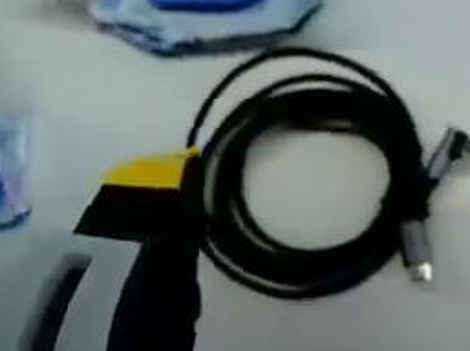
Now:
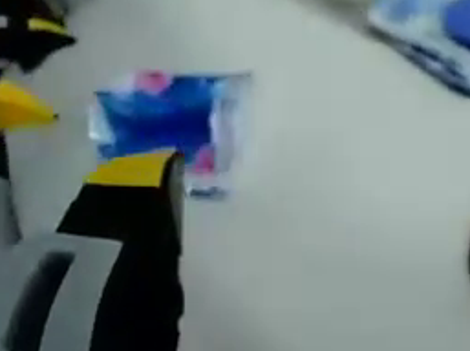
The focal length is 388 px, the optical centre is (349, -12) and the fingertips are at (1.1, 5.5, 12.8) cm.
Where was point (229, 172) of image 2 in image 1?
[21, 196]
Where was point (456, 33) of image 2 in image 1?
[156, 0]
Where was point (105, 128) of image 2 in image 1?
out of view
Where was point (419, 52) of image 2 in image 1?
[126, 29]
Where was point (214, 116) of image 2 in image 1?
out of view
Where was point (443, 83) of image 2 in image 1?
[150, 51]
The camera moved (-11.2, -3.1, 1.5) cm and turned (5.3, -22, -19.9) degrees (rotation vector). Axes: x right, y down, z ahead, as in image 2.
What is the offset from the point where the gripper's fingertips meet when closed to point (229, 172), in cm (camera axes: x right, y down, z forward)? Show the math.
Same point in image 1: (21, 196)
Lens distortion: large, but it mostly cancels out here
With the camera's turn undone = (21, 196) rotated by (-5.3, 22, 19.9) degrees = (170, 111)
Shift in y = 111 − 172 = -61 px
Pixels from centre = 111 − (-12) = 123 px
Depth = (focal length × move down − pixels from centre × move ahead) ÷ shift = (388 × (-3.1) − 123 × 1.5) ÷ (-61) = (-1202.8 − 184.5) ÷ (-61) = -1387.3 ÷ (-61) = 22.7 cm
Right of the camera ≈ -7.9 cm
Down from the camera ≈ 12.2 cm
Offset = (right, down, depth) − fingertips = (-7.9, 12.2, 22.7) − (1.1, 5.5, 12.8) = (-9.0, 6.7, 9.9) cm
If I closed now, would that point be between the fingertips? no
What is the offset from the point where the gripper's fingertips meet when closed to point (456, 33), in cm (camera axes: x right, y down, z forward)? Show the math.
Same point in image 1: (156, 0)
Lens distortion: too large to triangulate
Depth ≈ 27.2 cm
Right of the camera ≈ 7.7 cm
Down from the camera ≈ 3.3 cm
Offset = (right, down, depth) − fingertips = (7.7, 3.3, 27.2) − (1.1, 5.5, 12.8) = (6.6, -2.2, 14.4) cm
If I closed now, would that point be between the fingertips? no
